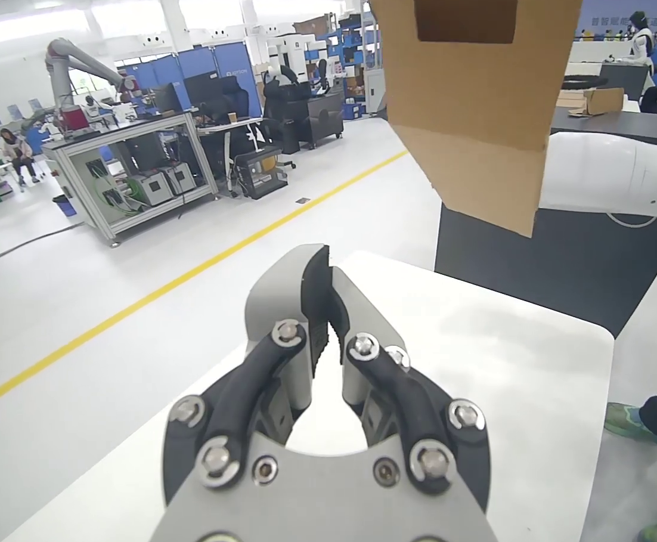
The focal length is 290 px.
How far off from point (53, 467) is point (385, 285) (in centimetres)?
159.9

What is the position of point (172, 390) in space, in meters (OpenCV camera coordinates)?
(-0.756, 0.576, 1.337)

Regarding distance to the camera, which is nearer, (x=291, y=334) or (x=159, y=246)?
(x=291, y=334)

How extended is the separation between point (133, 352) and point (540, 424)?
1.843m

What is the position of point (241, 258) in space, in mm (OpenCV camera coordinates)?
(-668, -96, 2191)

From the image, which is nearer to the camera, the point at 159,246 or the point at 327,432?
the point at 327,432

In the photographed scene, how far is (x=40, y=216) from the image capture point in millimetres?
3845

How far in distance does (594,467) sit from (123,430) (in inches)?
62.86

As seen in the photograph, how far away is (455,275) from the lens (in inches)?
53.32

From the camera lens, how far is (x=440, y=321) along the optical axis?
0.591 meters

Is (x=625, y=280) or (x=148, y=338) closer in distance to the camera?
(x=625, y=280)

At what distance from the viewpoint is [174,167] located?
2.895m

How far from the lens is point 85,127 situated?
2.406 m

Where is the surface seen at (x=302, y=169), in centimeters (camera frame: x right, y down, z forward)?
(-34.8, -137.3, 383.1)

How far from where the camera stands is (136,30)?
5271 millimetres

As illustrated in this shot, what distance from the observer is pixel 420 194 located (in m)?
2.716

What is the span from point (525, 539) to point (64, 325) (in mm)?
2540

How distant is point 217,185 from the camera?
3442 millimetres

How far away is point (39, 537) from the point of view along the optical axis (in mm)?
353

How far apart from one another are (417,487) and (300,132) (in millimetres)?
4907

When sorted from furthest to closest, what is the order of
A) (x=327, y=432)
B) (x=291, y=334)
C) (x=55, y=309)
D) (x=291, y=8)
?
(x=291, y=8), (x=55, y=309), (x=327, y=432), (x=291, y=334)

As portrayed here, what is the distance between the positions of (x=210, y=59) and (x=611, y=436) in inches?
311.93

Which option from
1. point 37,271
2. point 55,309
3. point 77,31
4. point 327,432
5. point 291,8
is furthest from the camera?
point 291,8
